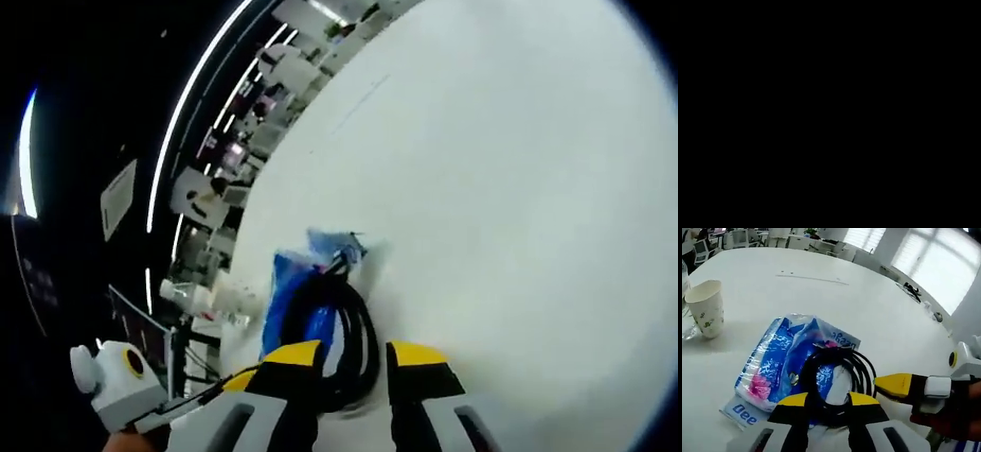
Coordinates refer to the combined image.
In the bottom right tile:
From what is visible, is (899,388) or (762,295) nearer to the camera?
(899,388)

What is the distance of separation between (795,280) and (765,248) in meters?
0.621

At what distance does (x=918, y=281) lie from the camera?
1770 millimetres

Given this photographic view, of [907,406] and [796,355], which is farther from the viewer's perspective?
[907,406]

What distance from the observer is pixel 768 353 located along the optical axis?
0.467 feet

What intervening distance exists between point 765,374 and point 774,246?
2844mm

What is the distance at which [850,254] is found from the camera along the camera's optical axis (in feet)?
9.158

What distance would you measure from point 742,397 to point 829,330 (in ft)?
0.539

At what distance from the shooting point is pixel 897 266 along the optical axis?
208.1cm

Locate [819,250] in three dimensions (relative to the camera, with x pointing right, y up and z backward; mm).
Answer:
(-311, 2511, -2803)

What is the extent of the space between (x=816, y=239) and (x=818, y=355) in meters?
3.462

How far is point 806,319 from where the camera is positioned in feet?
0.576

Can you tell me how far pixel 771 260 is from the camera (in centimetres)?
43.3

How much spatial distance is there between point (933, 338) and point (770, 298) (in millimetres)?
778

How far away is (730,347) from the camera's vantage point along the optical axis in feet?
0.476

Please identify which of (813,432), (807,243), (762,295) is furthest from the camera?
(807,243)

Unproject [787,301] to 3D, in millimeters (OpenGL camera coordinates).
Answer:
(-102, 89, -262)

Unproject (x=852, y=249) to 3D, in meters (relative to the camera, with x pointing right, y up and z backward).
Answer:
(0.613, 2.554, -2.774)

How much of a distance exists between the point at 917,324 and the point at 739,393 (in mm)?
691

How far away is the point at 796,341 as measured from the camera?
15.3 centimetres

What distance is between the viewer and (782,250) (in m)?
0.632

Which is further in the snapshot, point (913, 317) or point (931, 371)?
point (913, 317)

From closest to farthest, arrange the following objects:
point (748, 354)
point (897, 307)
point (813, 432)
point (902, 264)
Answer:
point (813, 432) < point (748, 354) < point (897, 307) < point (902, 264)
